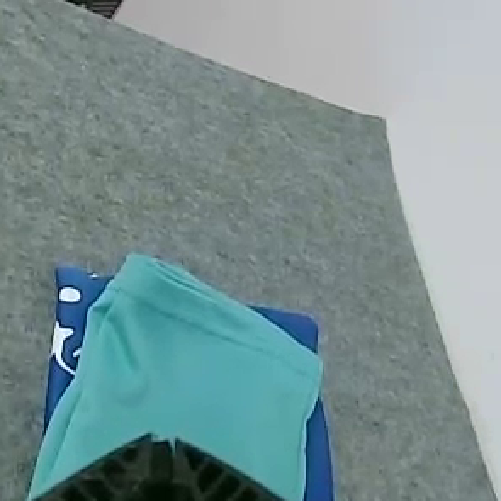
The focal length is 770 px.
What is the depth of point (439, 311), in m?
0.656
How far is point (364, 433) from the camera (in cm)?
53.7
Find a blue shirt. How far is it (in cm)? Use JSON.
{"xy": [315, 442], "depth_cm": 47.5}
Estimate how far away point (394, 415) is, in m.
0.565
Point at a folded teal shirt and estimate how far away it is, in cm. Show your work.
Position in the image: (192, 384)
Opposite edges: (75, 376), (311, 411)
Apparent span = √((311 − 75)² + (411 − 376)²) = 239 px
Actual span ≈ 13.9 cm
Depth = focal length × actual span ÷ apparent span = 770 × 13.9 ÷ 239 = 44.8 cm
